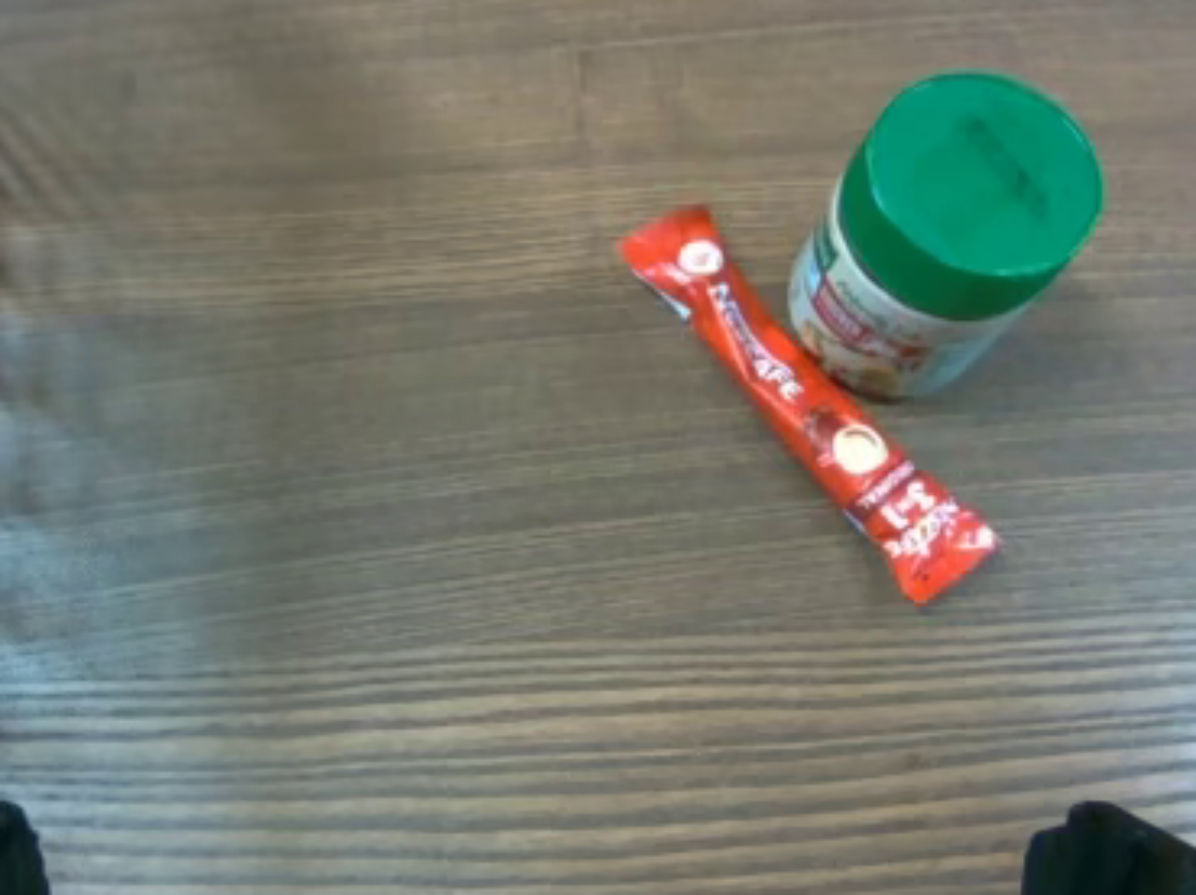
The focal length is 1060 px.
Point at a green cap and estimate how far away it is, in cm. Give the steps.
Location: (973, 189)
Opposite edges: (879, 282), (1057, 104)
Span in the image = sqrt((1057 - 879)**2 + (282 - 104)**2) = 252 px
True span ~ 7.0 cm
Depth = focal length * true span / span in the image = 1060 * 7.0 / 252 = 29.4 cm
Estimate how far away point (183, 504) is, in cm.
33.4
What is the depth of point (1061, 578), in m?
0.336
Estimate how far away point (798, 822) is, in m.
0.310
